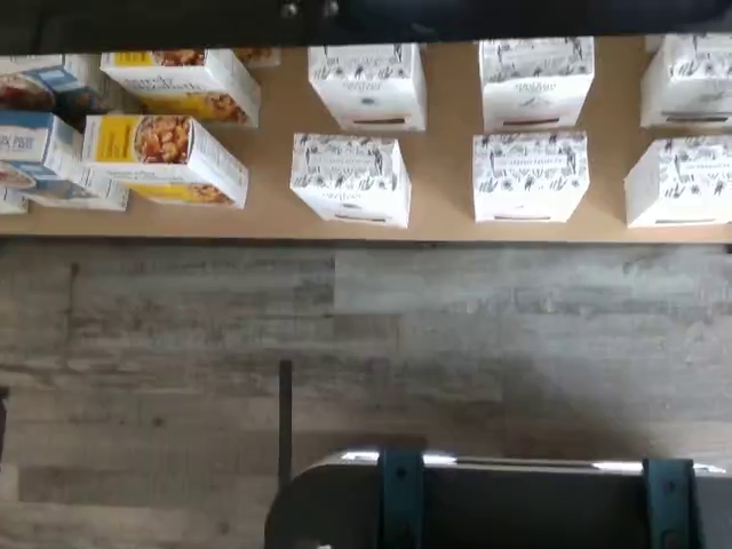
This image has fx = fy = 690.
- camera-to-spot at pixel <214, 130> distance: 1006 millimetres
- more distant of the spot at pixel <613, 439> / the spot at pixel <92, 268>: the spot at pixel <92, 268>
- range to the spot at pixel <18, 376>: 1091 millimetres
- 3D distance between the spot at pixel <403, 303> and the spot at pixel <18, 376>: 617 millimetres
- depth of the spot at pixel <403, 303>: 1010 millimetres
